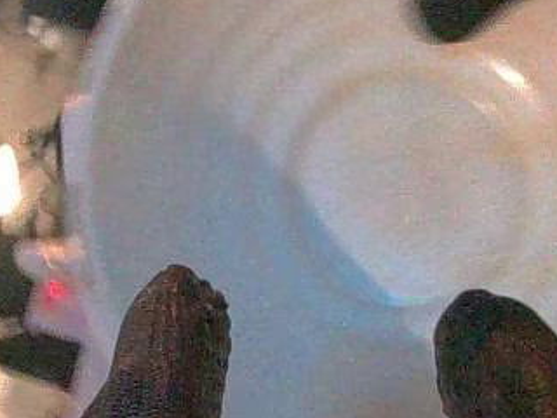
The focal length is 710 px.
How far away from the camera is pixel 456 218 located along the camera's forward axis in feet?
0.653

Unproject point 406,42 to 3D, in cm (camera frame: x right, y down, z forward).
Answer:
(3.5, -4.4, 19.7)

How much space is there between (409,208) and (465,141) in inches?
0.97

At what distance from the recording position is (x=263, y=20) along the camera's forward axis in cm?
19.1

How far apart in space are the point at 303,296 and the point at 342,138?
0.150ft

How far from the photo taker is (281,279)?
7.67 inches

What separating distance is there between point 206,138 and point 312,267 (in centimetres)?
4.6

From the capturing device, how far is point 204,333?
86 mm

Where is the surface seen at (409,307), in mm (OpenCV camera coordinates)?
(36, 28, 193)

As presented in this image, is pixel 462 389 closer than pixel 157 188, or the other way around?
pixel 462 389

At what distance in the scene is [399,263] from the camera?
197 mm

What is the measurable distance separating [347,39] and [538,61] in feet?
0.170

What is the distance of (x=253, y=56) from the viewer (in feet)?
0.637

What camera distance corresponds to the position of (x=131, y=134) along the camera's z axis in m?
0.192

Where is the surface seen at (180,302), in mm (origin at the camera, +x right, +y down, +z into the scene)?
(-13, 12, 90)

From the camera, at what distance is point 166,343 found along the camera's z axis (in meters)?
0.080

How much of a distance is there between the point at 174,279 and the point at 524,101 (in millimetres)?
139

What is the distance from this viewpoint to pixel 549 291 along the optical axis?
19.1 centimetres

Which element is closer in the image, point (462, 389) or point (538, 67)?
point (462, 389)
